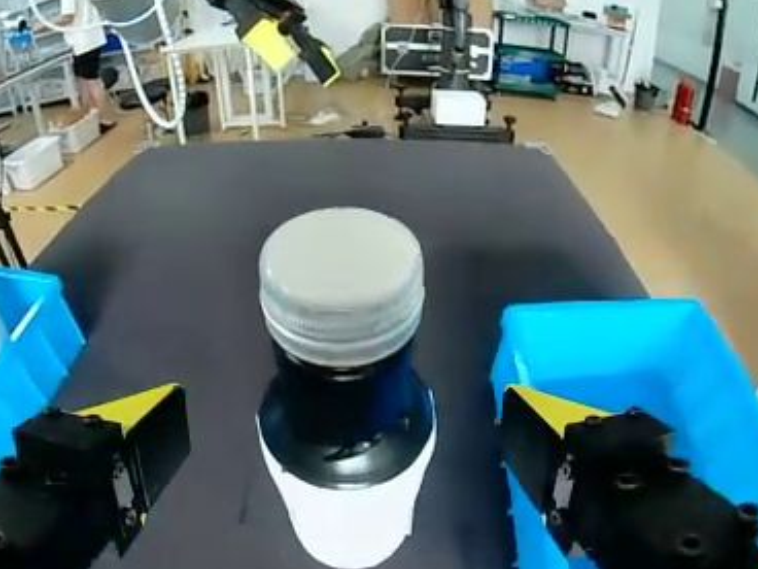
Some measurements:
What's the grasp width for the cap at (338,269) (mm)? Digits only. 36
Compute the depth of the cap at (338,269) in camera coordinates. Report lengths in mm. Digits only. 98
